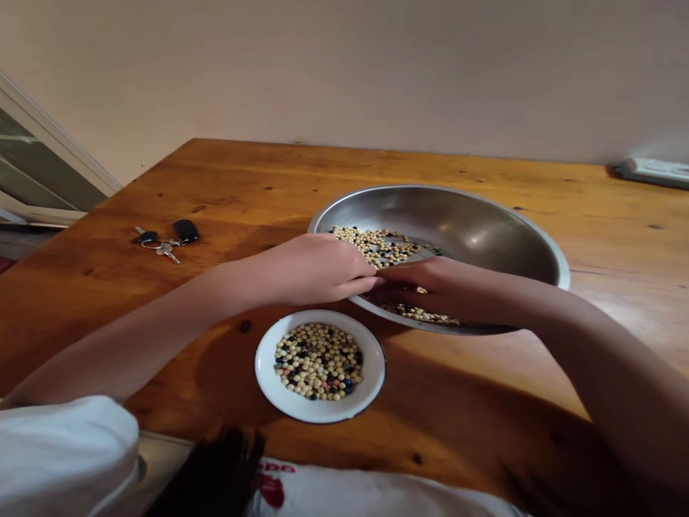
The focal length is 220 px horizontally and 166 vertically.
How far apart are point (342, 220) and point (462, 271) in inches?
6.98

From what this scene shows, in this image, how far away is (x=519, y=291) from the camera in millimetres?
164

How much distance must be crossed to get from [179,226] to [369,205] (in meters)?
0.288

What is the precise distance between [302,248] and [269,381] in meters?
0.153

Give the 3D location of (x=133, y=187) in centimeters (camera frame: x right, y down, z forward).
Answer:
(-39.8, -17.9, 36.7)

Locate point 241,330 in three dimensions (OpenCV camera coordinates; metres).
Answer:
(-0.117, 0.107, 0.237)

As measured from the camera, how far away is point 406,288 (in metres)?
0.205

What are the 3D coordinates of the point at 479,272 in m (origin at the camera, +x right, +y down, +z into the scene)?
(0.098, 0.014, 0.186)

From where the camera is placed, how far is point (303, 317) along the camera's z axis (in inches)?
8.64

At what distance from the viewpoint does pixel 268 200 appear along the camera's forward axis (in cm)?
38.6

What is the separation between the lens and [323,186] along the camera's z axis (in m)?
0.429

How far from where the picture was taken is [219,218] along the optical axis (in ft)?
1.123

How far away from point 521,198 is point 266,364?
0.541 metres

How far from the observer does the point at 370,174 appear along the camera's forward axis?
1.560 feet

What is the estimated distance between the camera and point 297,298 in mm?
159

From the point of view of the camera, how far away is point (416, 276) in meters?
0.195
